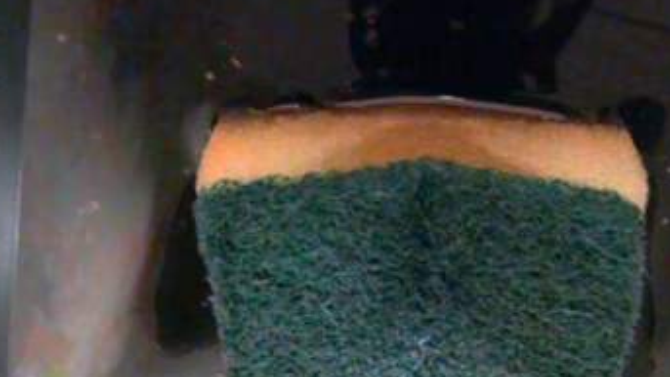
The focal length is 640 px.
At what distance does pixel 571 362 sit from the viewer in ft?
0.237

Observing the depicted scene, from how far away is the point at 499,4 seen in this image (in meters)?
0.085

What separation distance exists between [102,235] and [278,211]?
1.91 inches

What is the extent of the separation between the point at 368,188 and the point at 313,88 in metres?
0.028

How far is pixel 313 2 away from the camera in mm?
88

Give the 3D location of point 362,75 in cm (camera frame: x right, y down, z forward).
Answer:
(0.4, -1.6, 9.1)

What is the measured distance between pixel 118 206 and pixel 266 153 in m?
0.042

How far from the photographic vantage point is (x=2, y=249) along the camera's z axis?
0.109 meters

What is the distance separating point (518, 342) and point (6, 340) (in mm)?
90

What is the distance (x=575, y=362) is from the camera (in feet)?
0.237

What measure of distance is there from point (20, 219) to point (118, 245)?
16 millimetres

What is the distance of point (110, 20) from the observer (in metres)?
0.093

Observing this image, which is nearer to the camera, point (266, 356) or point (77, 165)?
point (266, 356)

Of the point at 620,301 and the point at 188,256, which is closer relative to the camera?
the point at 620,301

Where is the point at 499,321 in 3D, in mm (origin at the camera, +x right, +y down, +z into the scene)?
(20, 16, 73)

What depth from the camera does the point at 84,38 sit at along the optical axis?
94 millimetres

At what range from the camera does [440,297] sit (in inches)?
2.89

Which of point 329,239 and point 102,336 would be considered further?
point 102,336

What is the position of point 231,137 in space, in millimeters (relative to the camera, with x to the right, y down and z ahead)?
(-12, -6, 74)

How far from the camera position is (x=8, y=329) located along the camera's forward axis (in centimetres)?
11.5
